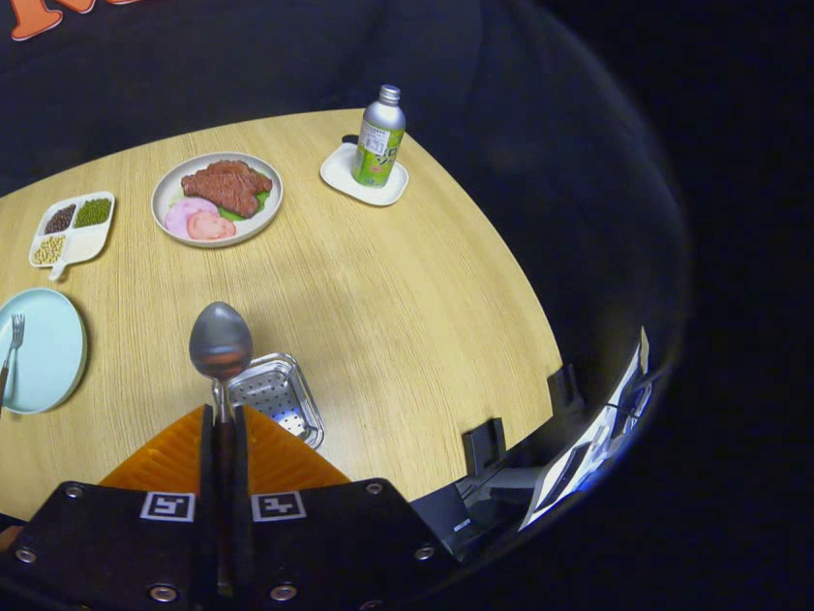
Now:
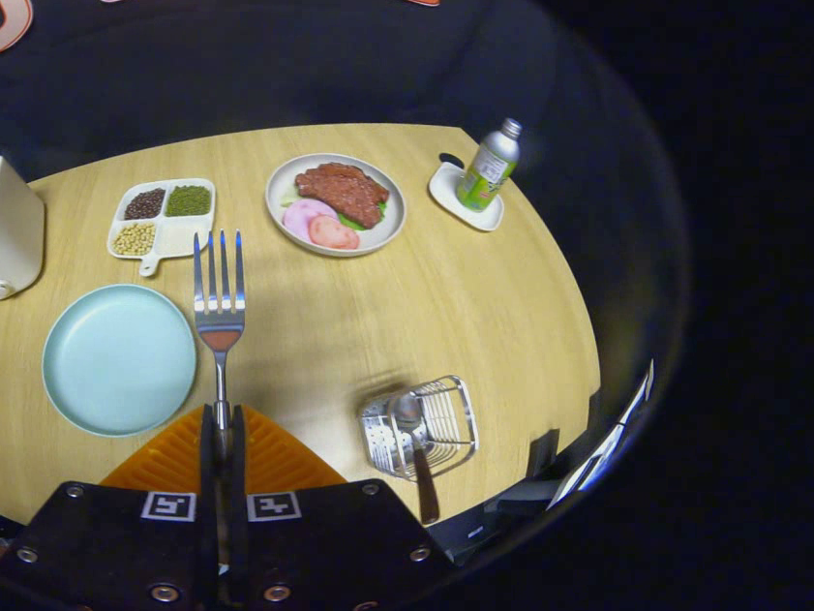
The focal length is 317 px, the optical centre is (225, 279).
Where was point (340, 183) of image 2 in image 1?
[220, 179]
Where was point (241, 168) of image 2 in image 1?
[143, 176]
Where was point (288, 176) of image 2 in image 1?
[178, 179]
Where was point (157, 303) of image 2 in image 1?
[59, 302]
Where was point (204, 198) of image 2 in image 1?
[105, 208]
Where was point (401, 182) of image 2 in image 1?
[289, 169]
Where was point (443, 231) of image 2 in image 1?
[332, 212]
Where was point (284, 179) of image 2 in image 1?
[173, 182]
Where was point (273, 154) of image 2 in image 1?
[173, 160]
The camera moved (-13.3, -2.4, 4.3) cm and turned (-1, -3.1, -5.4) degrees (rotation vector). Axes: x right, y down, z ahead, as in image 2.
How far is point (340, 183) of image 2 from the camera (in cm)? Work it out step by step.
Same point in image 1: (220, 179)
Lens distortion: too large to triangulate
Depth by eye ≈ 42.0 cm
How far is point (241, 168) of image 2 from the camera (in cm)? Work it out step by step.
Same point in image 1: (143, 176)
Lens distortion: too large to triangulate
Depth by eye ≈ 52.8 cm
